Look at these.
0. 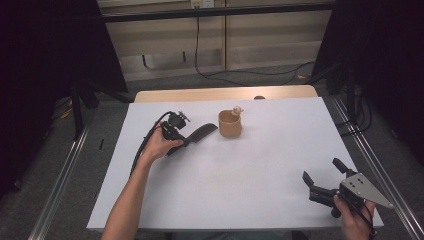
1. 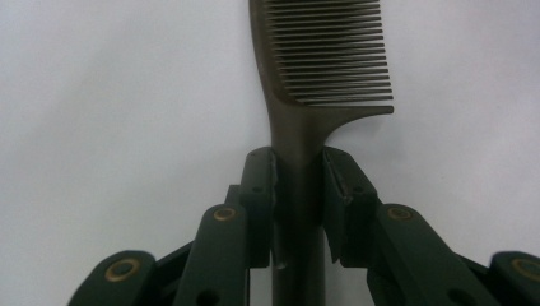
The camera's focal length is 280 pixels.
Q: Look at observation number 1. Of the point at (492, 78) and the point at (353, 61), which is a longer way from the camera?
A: the point at (492, 78)
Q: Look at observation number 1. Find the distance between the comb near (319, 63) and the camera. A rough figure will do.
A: 89 mm
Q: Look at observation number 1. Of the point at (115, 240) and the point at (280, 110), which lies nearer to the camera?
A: the point at (280, 110)
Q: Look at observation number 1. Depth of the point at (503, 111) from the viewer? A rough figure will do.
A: 114 mm
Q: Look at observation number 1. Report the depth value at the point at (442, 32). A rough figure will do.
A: 116 mm
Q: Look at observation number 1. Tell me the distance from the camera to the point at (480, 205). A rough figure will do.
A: 111 mm
